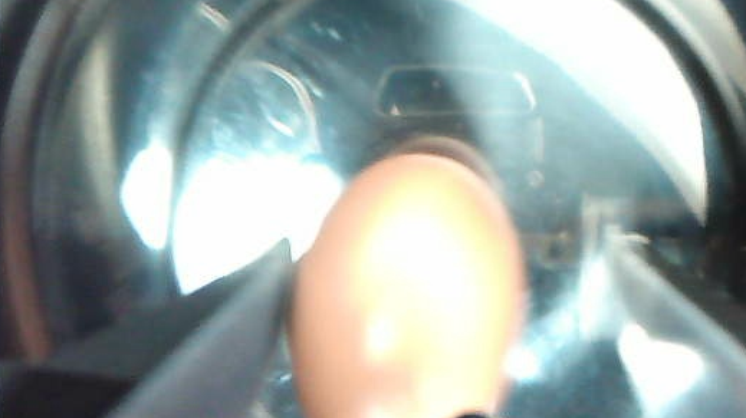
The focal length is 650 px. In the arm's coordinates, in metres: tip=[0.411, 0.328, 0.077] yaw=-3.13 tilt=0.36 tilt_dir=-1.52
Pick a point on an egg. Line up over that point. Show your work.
Egg: at (407, 306)
Where the gripper would land: (463, 247)
Offset right in the picture ≈ -0.008 m
Offset up in the picture ≈ -0.002 m
Picture right, in the arm's axes = (cos(yaw), sin(yaw)) = (cos(-3.13), sin(-3.13)) = (-1.000, -0.012)
Picture up, in the arm's axes = (-sin(yaw), cos(yaw)) = (0.012, -1.000)
Move = offset right × picture right + offset up × picture up = -0.008 × (-1.000, -0.012) + (-0.002) × (0.012, -1.000) = (0.008, 0.002) m
Target = tip + move = (0.411, 0.328) + (0.008, 0.002) = (0.419, 0.330) m
Distance to move = √(0.008² + 0.002²) = 0.008 m
Already lined up (within 0.02 m)? 0.008 < 0.02, so yes
